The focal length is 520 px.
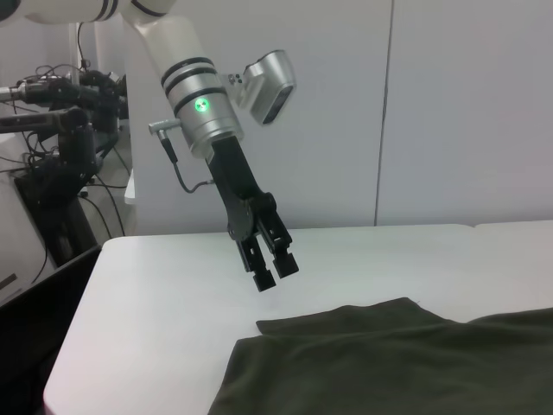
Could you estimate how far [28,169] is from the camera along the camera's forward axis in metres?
1.558

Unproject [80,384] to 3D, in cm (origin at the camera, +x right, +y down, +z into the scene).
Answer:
(-17.3, 15.0, 45.5)

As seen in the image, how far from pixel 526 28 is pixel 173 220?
643 millimetres

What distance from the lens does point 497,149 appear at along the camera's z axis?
892mm

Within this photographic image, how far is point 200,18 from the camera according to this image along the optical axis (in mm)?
760

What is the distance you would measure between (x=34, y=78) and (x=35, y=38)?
3.582 feet

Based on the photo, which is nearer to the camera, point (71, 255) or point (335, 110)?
point (335, 110)

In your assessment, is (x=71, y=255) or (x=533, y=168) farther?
(x=71, y=255)

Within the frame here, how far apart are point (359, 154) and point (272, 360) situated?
0.469 m

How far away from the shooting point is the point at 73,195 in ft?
5.251

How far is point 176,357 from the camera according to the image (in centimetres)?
49.5

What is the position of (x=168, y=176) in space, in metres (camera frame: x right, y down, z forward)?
(-0.178, -0.052, 0.828)

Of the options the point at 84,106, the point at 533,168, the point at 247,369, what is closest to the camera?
the point at 247,369

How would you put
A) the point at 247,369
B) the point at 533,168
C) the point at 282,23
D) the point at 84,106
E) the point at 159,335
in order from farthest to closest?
the point at 84,106, the point at 533,168, the point at 282,23, the point at 159,335, the point at 247,369

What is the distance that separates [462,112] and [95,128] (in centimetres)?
115.4

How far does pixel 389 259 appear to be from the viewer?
73.4cm

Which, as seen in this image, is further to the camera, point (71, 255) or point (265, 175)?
point (71, 255)

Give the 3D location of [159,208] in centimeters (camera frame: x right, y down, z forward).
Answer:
(-19.6, -0.2, 84.2)

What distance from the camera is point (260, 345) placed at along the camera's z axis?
0.490m

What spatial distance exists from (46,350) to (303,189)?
1.445 ft

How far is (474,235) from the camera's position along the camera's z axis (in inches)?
33.14

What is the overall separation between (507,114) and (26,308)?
2.543 ft

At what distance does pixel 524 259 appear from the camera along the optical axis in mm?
746
